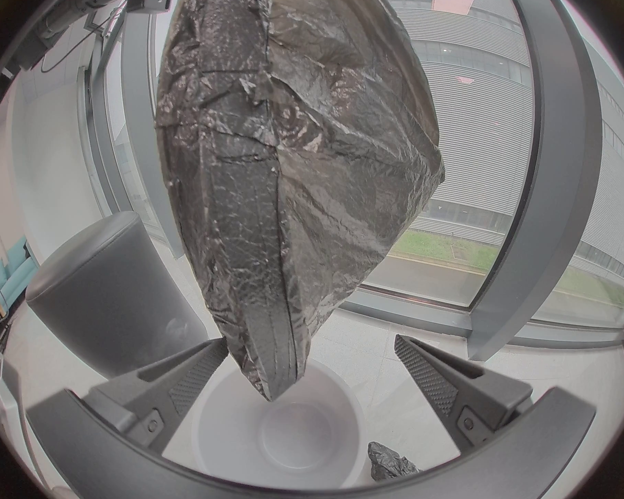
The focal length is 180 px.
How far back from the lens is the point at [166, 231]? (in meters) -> 0.803m
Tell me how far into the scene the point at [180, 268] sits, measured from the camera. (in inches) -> 32.3in
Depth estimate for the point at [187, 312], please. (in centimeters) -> 37.0cm
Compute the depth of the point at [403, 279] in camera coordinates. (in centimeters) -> 52.6cm
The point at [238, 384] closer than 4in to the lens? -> no
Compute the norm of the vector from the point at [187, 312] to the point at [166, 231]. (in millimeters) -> 705mm
